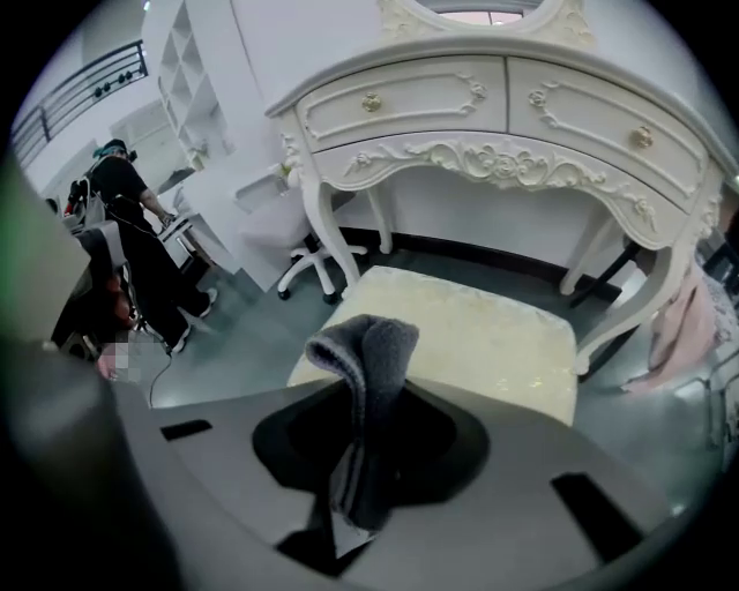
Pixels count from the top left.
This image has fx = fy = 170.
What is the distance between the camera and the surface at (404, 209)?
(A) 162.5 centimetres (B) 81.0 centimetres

B

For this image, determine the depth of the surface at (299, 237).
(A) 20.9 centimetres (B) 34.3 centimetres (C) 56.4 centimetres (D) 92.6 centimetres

C

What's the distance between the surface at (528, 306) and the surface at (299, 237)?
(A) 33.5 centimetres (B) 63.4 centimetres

B

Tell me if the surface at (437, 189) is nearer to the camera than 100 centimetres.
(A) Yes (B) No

A

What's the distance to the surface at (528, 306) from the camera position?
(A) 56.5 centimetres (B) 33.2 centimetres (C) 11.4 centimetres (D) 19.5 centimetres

D

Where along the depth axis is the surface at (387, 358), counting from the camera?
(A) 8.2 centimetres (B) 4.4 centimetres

A

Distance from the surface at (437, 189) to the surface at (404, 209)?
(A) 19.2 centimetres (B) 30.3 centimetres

A

